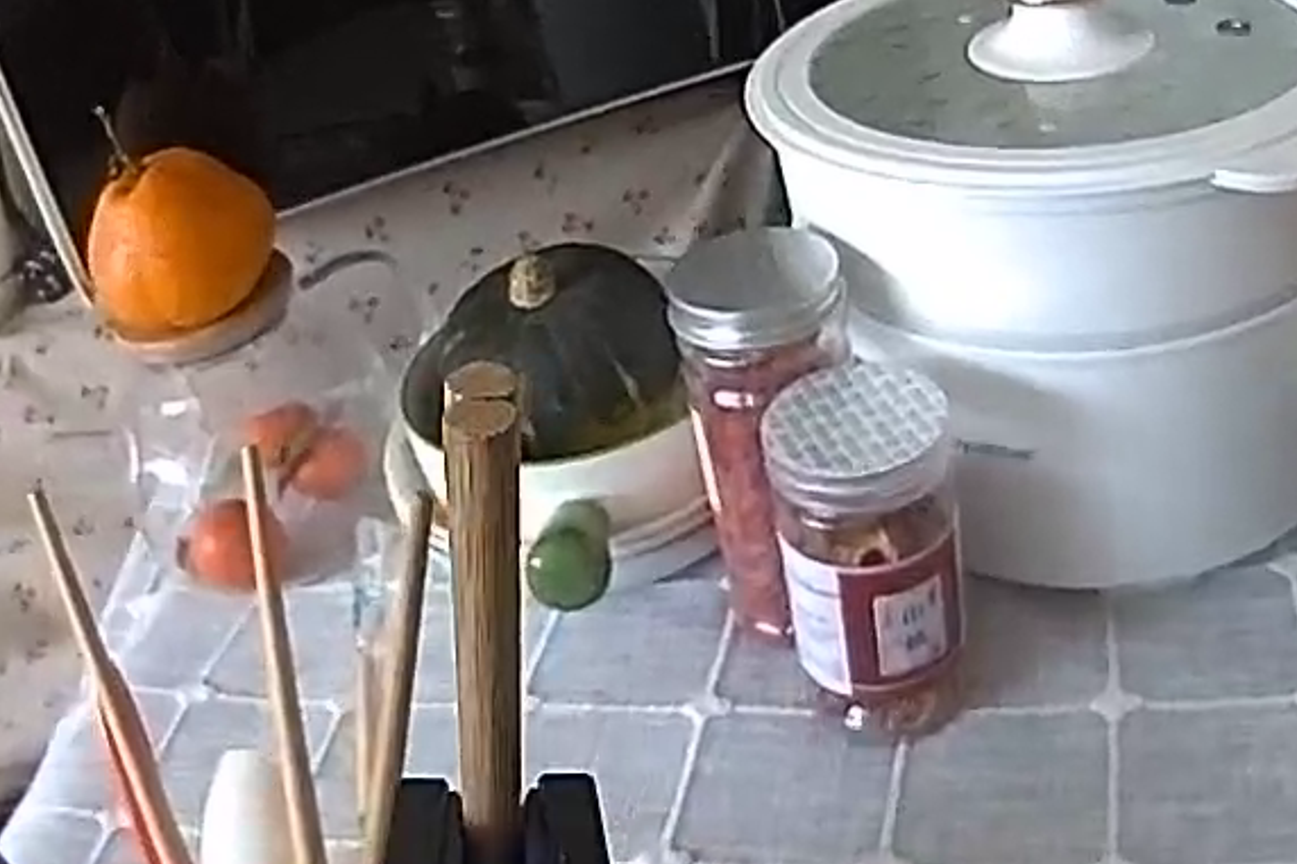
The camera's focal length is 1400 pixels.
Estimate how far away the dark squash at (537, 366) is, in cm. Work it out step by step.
True span ≈ 8.1 cm
Endpoints: (511, 261), (561, 459)
Apparent span = sqrt((561 - 511)^2 + (459 - 261)^2) = 204 px
Distance from the camera = focal length * true span / apparent span = 1400 * 8.1 / 204 = 55.6 cm
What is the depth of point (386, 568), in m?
0.605
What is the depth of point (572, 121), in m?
0.684
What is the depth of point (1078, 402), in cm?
41.8
